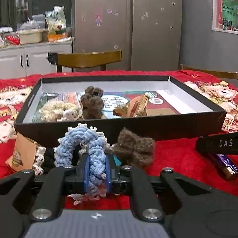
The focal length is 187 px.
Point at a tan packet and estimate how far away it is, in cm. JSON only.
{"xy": [135, 107], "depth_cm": 27.4}
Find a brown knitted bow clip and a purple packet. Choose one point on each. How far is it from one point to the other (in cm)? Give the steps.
Brown knitted bow clip: pixel (91, 102), depth ≈ 29.4 cm
Purple packet: pixel (225, 166), depth ≈ 18.6 cm
Gap across the image ≈ 18.7 cm
Depth gap = 29.4 − 18.6 = 10.8 cm
Straight-line distance = √(gap across the image² + depth gap²) = √(18.7² + 10.8²) = 21.6 cm
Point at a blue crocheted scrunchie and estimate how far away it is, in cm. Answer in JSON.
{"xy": [83, 141], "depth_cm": 16.5}
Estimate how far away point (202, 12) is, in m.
1.19
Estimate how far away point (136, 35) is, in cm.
139.8
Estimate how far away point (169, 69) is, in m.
1.57
